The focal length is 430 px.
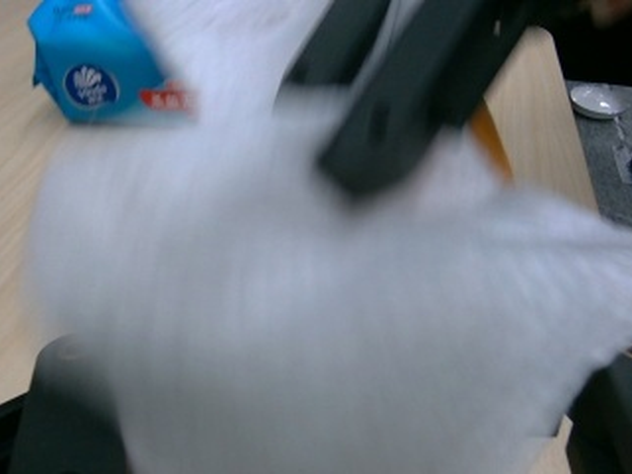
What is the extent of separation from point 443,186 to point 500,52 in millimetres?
22

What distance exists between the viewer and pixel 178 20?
9.7 cm

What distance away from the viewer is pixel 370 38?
0.219ft

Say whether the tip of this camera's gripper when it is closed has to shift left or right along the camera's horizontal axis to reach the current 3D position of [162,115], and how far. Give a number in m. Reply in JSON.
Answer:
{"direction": "left", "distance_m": 0.103}

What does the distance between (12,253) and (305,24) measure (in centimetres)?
20.9

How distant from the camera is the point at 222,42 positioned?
9.2cm

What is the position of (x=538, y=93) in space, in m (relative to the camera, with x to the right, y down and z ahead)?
(0.163, -0.106, 0.325)

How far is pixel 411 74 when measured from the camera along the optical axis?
62 millimetres

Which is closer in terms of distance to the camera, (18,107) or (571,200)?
(571,200)

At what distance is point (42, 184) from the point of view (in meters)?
0.247

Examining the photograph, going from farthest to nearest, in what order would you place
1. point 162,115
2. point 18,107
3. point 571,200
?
point 18,107 > point 162,115 > point 571,200

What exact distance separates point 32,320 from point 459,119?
0.204 meters

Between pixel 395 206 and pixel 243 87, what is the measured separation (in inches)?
1.56

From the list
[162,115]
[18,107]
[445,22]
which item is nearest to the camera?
[445,22]

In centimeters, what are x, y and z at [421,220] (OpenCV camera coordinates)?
(1.8, -0.3, 7.4)

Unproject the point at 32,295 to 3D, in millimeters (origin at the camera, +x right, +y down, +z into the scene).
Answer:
(-137, 28, 199)

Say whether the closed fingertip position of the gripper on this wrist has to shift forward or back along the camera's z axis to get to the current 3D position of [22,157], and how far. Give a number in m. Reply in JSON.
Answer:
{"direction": "forward", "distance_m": 0.152}

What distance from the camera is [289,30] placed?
0.292 feet

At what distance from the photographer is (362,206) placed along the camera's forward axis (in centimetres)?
7.1

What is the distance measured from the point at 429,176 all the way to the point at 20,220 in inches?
9.57

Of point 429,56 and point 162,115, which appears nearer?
point 429,56

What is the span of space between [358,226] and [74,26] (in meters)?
0.261

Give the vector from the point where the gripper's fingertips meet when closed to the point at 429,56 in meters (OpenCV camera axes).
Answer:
(0.013, -0.033, -0.052)

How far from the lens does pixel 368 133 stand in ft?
0.207

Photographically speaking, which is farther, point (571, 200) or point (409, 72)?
point (571, 200)

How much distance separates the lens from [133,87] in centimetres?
26.2

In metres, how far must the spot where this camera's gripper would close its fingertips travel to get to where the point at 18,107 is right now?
0.312
